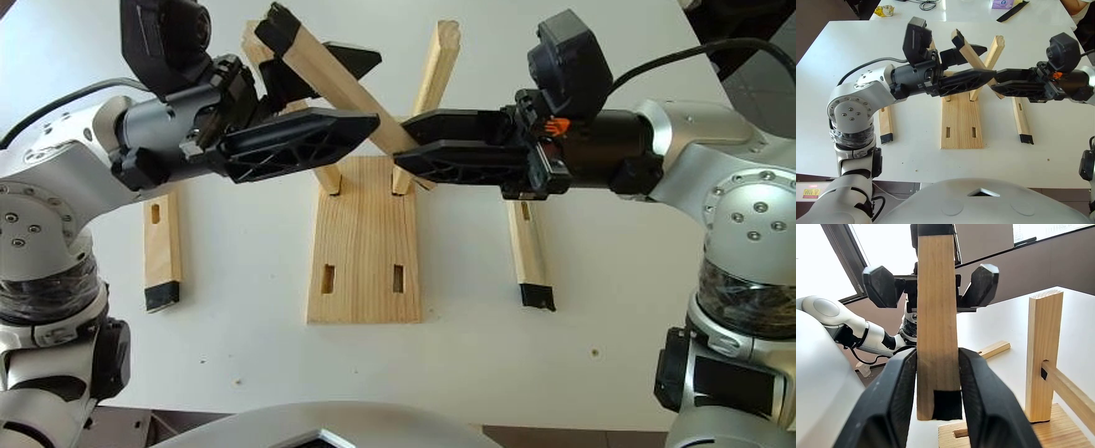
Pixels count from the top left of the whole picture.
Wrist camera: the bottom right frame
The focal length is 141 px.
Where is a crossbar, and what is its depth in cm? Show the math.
Location: (1066, 388)
Endpoints: (1064, 402), (1079, 388)
Size in the image = √((1079 − 1064)² + (402 − 388)²) = 21 px
True size ≈ 2.5 cm
Distance = focal length × true size ÷ size in the image = 141 × 2.5 ÷ 21 = 16.8 cm
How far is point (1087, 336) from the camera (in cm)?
40.3
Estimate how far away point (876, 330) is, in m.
0.357
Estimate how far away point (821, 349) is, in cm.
25.2
